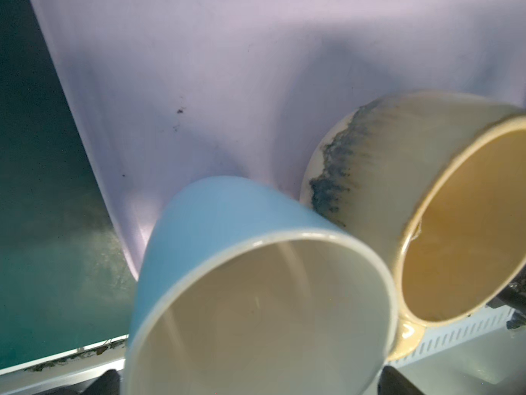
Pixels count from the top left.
1. camera view, up or down, to get the fingers pointed at the tray @ column 244, row 58
Up.
2. How far ahead of the fingertips, along the gripper's axis, is the tray @ column 244, row 58?
Approximately 0.093 m.
